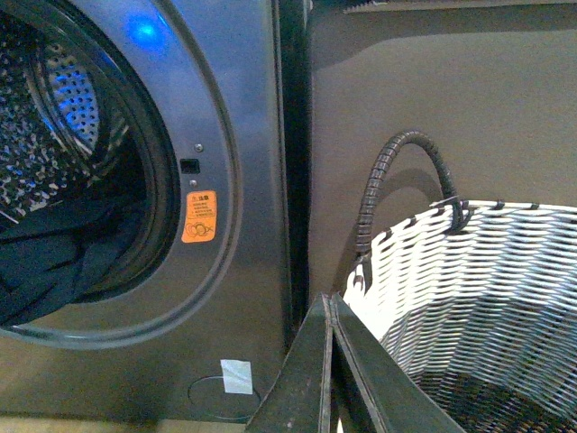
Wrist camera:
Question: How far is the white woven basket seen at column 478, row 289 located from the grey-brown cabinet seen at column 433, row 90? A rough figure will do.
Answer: roughly 23cm

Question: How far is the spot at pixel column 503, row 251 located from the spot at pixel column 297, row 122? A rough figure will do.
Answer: roughly 25cm

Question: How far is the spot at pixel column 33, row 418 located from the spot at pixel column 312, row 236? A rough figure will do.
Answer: roughly 62cm

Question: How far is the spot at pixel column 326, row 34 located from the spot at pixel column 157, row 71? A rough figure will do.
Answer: roughly 14cm

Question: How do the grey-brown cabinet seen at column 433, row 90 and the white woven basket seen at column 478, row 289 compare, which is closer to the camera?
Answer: I'd say the grey-brown cabinet.

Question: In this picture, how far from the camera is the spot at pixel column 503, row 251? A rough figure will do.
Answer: Looks like 37cm.

